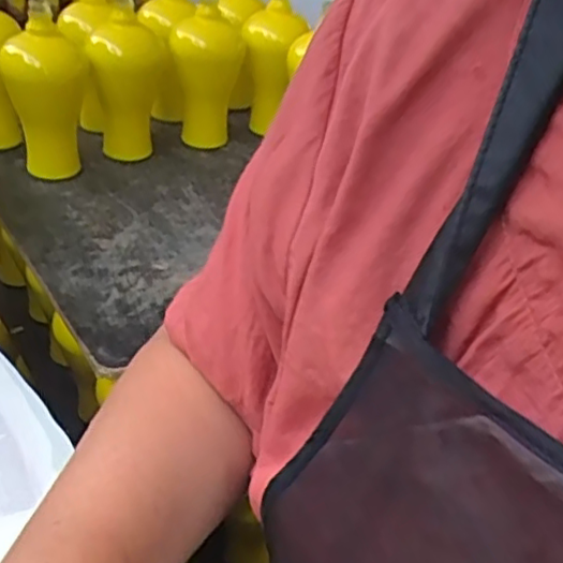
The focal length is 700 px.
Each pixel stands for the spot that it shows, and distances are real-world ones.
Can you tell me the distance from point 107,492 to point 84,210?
2.232 ft

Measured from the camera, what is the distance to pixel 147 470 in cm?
29.8

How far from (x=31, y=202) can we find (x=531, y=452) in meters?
0.859

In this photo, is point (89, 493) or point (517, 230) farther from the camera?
point (89, 493)

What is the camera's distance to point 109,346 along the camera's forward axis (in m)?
0.656

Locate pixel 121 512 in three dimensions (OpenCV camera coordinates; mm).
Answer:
(-64, 93, 277)

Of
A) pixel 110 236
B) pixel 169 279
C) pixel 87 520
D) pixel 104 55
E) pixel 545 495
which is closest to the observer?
pixel 545 495

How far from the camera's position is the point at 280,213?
0.873 ft

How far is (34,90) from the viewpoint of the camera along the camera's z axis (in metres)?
0.880

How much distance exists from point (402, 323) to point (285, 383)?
0.064 meters

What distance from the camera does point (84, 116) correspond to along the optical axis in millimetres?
1034

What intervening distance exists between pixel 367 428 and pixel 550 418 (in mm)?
60

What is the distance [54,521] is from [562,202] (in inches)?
8.39

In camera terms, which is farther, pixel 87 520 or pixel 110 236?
pixel 110 236

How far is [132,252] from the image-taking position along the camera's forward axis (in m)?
0.808

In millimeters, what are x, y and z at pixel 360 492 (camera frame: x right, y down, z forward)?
(27, 72, 237)

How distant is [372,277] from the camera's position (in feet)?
0.804

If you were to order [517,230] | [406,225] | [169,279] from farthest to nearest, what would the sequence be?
[169,279]
[406,225]
[517,230]

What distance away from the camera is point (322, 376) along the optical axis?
266 millimetres

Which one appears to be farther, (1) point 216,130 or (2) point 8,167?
(1) point 216,130

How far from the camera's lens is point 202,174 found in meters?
1.004

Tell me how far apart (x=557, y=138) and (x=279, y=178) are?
98 millimetres

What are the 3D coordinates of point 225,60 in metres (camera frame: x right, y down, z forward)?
(-0.082, -0.322, 1.044)
